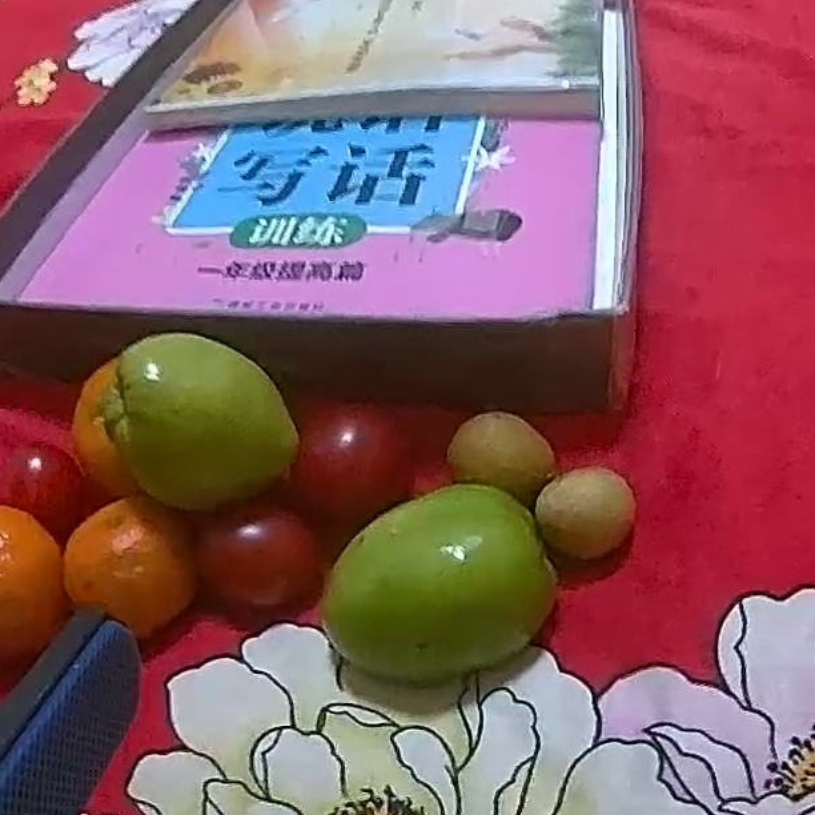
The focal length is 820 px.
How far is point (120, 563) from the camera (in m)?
0.18
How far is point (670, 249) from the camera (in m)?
0.26
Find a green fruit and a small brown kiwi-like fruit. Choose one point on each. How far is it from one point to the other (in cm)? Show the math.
Green fruit: pixel (200, 424), depth ≈ 18.0 cm
Small brown kiwi-like fruit: pixel (585, 514), depth ≈ 18.9 cm
Offset across the image ≈ 9.2 cm
Depth offset = 18.9 − 18.0 = 0.9 cm
Distance = √(offset across the image² + depth offset²) = √(9.2² + 0.9²) = 9.2 cm
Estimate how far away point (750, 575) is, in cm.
18.1
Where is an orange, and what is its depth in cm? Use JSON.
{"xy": [0, 567], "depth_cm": 17.9}
